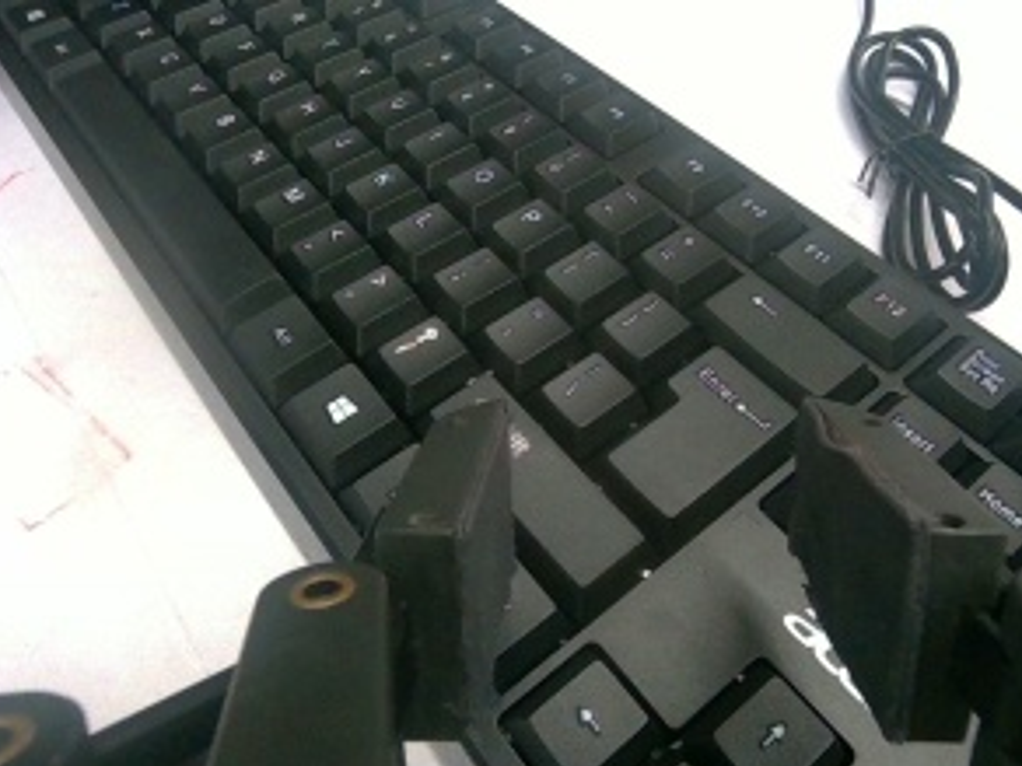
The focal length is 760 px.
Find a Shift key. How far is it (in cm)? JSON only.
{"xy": [708, 445], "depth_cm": 13.7}
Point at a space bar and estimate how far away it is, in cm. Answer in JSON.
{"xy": [225, 271], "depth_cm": 16.6}
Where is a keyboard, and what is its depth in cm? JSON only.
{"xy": [432, 229], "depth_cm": 16.9}
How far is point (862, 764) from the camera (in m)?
0.111
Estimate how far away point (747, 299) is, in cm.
15.6
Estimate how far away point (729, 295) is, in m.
0.156
